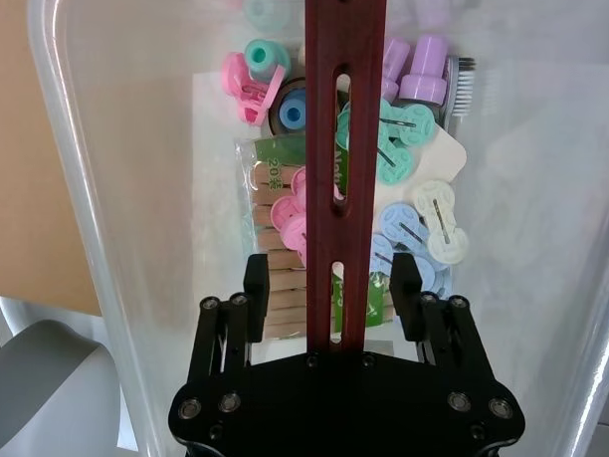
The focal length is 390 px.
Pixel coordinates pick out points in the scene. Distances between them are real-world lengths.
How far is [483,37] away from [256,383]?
215 millimetres

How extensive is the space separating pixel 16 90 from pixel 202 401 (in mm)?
350

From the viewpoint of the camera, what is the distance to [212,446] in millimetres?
100

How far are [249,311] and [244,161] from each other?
5.29 inches

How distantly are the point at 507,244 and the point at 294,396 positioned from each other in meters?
0.212

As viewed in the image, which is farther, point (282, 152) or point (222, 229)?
point (222, 229)

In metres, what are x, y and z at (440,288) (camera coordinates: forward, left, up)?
(0.266, -0.093, -0.041)

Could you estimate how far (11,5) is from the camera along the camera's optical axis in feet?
1.000

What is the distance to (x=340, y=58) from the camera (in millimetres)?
99

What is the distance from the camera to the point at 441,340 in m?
0.139

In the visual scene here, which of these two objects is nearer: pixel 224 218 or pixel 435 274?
pixel 435 274

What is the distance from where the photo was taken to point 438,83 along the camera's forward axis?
22.4 centimetres

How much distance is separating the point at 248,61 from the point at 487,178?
0.549 feet

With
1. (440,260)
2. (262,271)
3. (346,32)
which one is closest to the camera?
(346,32)

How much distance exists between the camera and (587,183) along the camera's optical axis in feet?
0.781

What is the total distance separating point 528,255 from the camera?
26.4 cm

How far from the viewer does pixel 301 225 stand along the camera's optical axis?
0.234 m

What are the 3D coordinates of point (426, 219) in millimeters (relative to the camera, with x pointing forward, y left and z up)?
(246, -77, 6)

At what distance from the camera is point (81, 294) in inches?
15.76

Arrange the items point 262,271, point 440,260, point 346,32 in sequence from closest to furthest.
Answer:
1. point 346,32
2. point 262,271
3. point 440,260

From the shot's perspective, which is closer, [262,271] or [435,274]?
[262,271]

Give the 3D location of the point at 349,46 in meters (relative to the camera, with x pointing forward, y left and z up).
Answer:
(0.098, -0.011, 0.046)

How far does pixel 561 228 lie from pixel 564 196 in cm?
2.1
